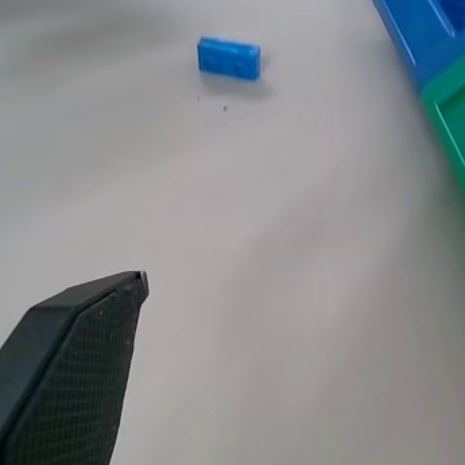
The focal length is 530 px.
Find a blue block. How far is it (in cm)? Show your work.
Pixel: (229, 57)
Edge pixels: (197, 53), (259, 63)
Apparent span = √((259 - 197)² + (63 - 53)²) = 63 px
True span ≈ 3.4 cm
Distance = focal length · true span / apparent span = 530 · 3.4 / 63 = 28.6 cm
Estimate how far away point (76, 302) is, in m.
0.076
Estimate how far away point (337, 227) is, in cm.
22.1
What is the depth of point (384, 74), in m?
0.293
